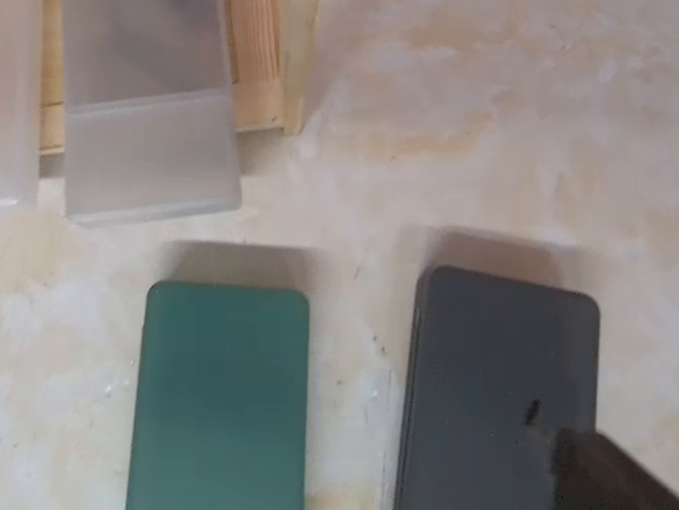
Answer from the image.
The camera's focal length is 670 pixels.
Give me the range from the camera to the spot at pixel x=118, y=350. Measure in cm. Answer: 30.5 cm
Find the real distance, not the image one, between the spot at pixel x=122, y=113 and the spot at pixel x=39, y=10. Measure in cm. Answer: 6.5 cm
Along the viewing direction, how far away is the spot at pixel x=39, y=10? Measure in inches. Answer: 10.8 in
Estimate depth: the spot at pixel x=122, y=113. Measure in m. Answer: 0.269 m
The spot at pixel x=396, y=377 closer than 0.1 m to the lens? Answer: no
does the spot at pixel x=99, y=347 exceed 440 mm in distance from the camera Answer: no
